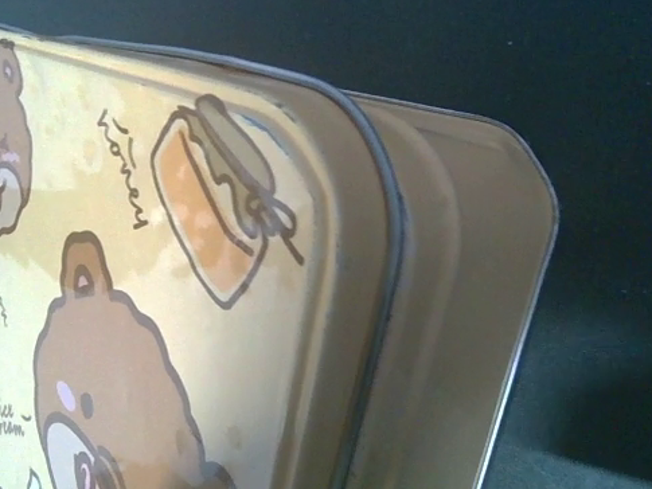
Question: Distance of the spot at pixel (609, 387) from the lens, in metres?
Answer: 0.117 m

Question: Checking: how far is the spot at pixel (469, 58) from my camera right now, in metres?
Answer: 0.127 m

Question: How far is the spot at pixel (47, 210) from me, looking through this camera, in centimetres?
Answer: 12.6 cm

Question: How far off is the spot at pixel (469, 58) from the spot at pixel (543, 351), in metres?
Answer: 0.065 m

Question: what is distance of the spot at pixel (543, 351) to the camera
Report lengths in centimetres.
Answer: 12.4 cm

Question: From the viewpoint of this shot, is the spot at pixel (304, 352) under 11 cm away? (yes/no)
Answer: yes

